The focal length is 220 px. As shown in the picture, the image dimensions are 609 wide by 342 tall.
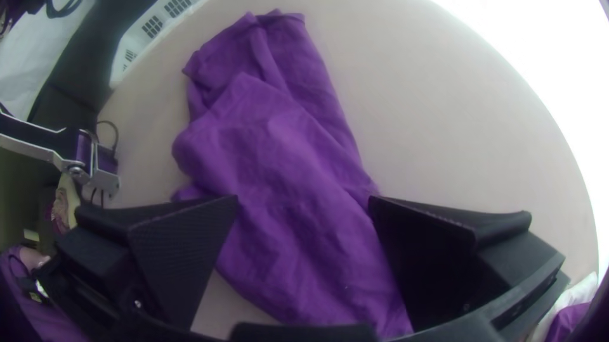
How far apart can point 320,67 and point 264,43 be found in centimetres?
9.0

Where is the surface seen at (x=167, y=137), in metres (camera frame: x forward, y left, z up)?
(0.299, 0.221, 0.013)

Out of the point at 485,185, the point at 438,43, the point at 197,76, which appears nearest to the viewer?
the point at 485,185

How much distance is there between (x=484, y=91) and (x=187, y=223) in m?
0.327

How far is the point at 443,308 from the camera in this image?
45 mm

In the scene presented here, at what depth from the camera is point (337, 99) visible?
0.775 ft

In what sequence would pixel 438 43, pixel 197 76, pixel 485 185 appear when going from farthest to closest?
pixel 197 76 → pixel 438 43 → pixel 485 185

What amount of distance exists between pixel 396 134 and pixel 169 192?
1.014ft

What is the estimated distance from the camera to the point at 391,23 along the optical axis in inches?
10.65

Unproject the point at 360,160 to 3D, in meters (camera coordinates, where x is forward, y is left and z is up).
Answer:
(0.211, -0.054, -0.015)

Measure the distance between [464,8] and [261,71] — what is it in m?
0.380

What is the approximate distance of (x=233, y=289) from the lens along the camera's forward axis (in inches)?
7.94

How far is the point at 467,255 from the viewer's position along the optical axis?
0.041m

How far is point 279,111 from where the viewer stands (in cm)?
21.8

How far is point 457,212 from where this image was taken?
0.056 meters

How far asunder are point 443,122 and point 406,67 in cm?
8.4

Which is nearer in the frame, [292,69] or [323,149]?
[323,149]

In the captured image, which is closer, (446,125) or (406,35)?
(446,125)

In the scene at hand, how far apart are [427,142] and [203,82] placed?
0.983ft

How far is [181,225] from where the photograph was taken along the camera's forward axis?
0.198ft

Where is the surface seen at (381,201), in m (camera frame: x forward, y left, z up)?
(0.094, -0.035, -0.026)

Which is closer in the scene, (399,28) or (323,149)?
(323,149)

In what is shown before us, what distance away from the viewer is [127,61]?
0.556m
